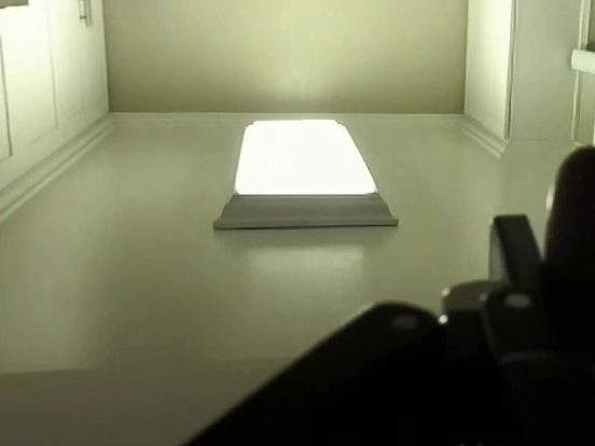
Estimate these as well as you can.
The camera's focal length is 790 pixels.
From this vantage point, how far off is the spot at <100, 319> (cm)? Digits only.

175

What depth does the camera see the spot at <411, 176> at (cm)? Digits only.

285

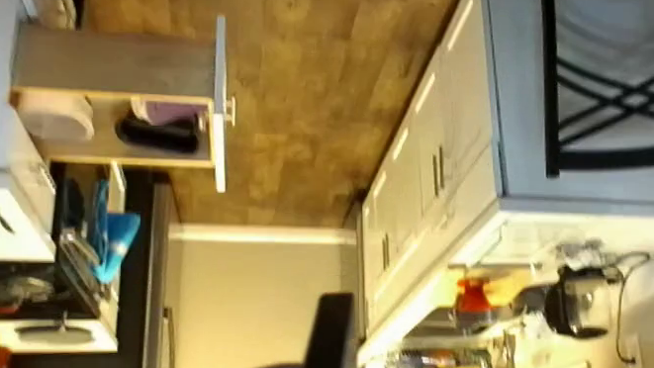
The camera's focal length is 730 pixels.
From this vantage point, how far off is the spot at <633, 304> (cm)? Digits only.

230

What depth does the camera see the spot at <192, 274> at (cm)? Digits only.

426

